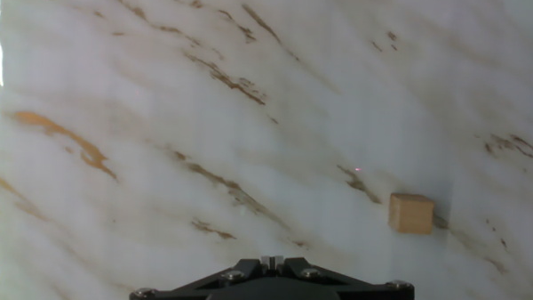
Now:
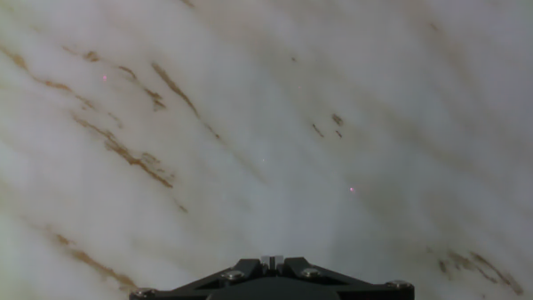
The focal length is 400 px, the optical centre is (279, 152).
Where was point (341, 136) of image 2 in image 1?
[396, 49]
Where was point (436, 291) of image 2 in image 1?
[484, 171]
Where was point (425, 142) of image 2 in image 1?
[463, 48]
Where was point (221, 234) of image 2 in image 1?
[306, 140]
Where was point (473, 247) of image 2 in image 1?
[509, 131]
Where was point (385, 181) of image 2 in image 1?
[434, 82]
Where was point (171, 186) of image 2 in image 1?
[264, 103]
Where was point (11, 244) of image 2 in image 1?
[137, 164]
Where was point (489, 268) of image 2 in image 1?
[525, 147]
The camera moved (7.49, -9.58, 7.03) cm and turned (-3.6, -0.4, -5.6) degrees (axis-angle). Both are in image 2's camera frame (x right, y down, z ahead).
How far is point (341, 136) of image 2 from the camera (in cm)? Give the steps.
Match in image 1: (396, 49)
Lens distortion: small
Corrected for the turn = (396, 49) rotated by (3.6, 0.4, 5.6) degrees = (412, 34)
Shift in y = 34 - 136 = -102 px
Pixels from centre = 34 - 152 = -118 px
Depth = (focal length * move down - pixels from centre * move ahead) / shift = (400 * (-9.58) - (-118) * 7.03) / (-102) = (-3832 - (-829.54)) / (-102) = -3002.46 / (-102) = 29.4 cm
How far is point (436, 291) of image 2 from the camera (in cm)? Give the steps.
Match in image 1: (484, 171)
Lens distortion: small
Corrected for the turn = (484, 171) rotated by (3.6, 0.4, 5.6) degrees = (485, 166)
Shift in y = 166 - 291 = -125 px
Pixels from centre = 166 - 152 = 14 px
Depth = (focal length * move down - pixels from centre * move ahead) / shift = (400 * (-9.58) - 14 * 7.03) / (-125) = (-3832 - 98.42) / (-125) = -3930.42 / (-125) = 31.4 cm
